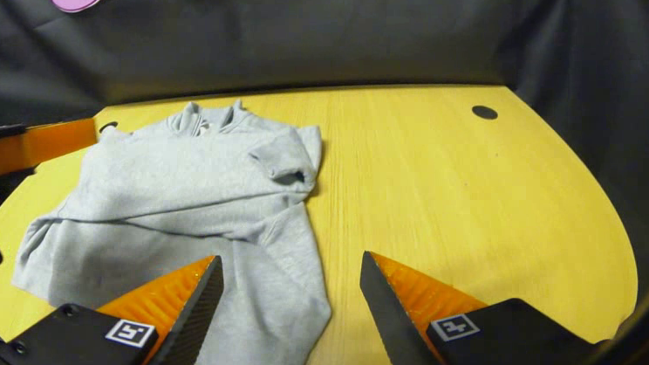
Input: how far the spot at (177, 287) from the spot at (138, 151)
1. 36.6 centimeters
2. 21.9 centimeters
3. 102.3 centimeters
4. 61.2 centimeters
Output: 1
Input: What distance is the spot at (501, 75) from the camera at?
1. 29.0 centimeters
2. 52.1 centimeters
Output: 2
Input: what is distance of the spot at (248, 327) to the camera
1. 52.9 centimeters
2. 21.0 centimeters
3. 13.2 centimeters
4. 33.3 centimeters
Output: 2
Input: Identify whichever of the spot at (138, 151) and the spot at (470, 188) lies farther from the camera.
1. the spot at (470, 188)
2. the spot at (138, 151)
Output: 2
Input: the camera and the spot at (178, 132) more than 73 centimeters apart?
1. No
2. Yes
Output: 1
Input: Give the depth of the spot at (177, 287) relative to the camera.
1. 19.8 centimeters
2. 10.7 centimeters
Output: 2
